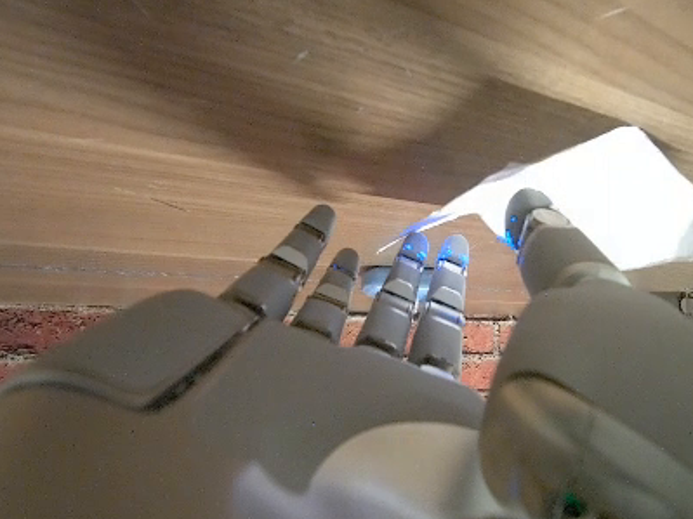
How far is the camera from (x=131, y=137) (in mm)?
170

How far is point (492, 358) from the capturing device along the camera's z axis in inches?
31.67

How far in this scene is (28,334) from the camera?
23.35 inches

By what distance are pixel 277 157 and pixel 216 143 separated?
0.024 metres

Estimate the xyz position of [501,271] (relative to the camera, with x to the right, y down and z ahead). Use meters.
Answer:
(0.174, 0.012, 0.409)

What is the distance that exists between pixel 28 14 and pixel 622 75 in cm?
17.2

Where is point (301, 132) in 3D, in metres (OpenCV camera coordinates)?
(-0.017, -0.047, 0.160)

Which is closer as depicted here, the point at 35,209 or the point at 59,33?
the point at 59,33

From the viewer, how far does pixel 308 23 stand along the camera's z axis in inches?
4.22

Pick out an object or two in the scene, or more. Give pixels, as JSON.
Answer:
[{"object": "paper", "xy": [617, 198]}]

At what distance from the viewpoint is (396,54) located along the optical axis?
11.6 cm

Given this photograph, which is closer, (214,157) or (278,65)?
(278,65)

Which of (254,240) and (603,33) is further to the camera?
(254,240)

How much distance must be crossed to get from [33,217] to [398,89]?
0.803 ft

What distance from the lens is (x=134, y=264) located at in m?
0.378

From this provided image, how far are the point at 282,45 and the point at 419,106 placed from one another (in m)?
0.051

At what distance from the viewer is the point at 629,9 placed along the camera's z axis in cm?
9.3

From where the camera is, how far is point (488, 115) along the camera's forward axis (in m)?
0.141
